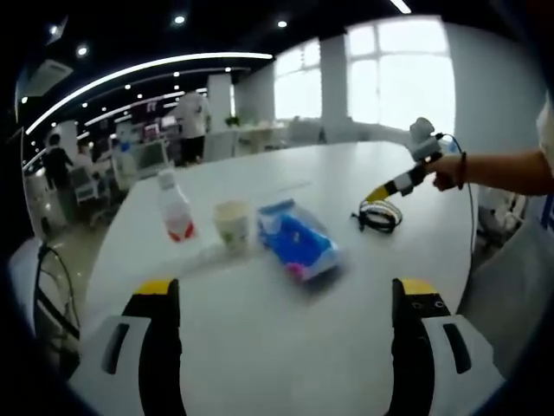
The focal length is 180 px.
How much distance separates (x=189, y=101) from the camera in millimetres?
2012

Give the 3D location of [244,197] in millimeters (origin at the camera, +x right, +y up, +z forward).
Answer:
(-119, 18, 543)

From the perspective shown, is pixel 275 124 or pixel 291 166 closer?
pixel 291 166

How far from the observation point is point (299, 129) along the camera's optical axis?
261.7 centimetres

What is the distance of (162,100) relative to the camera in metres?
2.118

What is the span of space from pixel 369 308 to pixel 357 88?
3010 mm

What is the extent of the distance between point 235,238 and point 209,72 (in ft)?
20.286

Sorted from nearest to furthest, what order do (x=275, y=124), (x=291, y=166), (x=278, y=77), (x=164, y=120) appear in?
(x=291, y=166)
(x=275, y=124)
(x=278, y=77)
(x=164, y=120)

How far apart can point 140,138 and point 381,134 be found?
372.8 centimetres

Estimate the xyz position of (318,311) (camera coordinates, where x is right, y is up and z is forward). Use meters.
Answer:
(0.047, -0.147, 0.216)

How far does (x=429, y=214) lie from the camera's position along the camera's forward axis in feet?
1.356

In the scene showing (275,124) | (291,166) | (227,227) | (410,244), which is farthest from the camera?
(275,124)

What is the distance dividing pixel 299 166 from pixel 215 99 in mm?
5473

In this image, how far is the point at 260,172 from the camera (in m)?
0.766

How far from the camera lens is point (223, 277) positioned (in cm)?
27.4

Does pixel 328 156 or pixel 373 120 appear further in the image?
pixel 373 120

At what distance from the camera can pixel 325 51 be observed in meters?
2.429

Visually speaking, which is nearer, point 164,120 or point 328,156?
point 328,156

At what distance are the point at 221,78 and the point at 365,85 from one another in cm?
456.2

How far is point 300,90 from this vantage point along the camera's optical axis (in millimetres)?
3402

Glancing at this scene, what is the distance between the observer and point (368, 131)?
2.411m

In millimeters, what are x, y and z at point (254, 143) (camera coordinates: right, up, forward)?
(-676, 1338, 3932)

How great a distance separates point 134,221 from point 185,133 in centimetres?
224.6
